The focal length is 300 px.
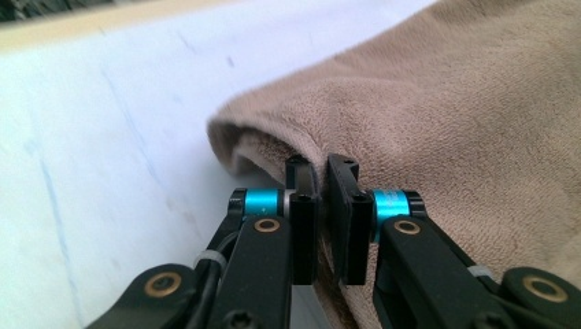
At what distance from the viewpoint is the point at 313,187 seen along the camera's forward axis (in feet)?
0.295

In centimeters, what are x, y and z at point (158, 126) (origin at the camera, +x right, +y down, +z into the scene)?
(-9.1, -2.6, 20.3)

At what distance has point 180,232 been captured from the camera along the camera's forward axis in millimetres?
160

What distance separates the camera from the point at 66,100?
0.692 feet

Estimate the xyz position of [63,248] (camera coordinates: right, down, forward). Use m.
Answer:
(-0.116, 0.043, 0.151)

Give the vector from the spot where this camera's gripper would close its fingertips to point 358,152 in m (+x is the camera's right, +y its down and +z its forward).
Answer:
(0.023, -0.013, 0.029)

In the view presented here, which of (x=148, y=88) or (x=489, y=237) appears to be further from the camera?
(x=148, y=88)

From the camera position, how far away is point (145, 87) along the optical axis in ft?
0.739

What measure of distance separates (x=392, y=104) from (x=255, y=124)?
85 millimetres

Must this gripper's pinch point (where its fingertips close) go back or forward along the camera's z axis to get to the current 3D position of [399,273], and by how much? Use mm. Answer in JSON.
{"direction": "back", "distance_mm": 50}

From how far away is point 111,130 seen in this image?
19.8cm

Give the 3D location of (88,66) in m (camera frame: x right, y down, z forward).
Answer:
(-0.161, -0.078, 0.234)

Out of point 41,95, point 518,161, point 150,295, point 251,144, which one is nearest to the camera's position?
point 150,295

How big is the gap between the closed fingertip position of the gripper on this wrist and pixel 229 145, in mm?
73

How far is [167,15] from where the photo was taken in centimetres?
28.7

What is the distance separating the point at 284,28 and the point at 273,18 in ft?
0.065

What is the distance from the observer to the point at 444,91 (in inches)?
7.01

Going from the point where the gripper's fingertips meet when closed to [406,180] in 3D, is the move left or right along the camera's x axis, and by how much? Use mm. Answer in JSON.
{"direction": "right", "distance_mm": 48}

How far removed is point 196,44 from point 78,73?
9.5 centimetres

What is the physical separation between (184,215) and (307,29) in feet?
0.714

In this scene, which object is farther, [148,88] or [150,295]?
[148,88]

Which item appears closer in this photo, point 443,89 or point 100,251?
point 100,251

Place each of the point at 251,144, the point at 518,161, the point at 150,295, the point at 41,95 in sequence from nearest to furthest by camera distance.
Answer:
the point at 150,295
the point at 251,144
the point at 518,161
the point at 41,95

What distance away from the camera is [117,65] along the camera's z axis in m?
0.238

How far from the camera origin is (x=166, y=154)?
0.190 metres

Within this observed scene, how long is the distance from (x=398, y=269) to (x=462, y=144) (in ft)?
0.422

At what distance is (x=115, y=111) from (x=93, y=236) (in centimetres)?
9.4
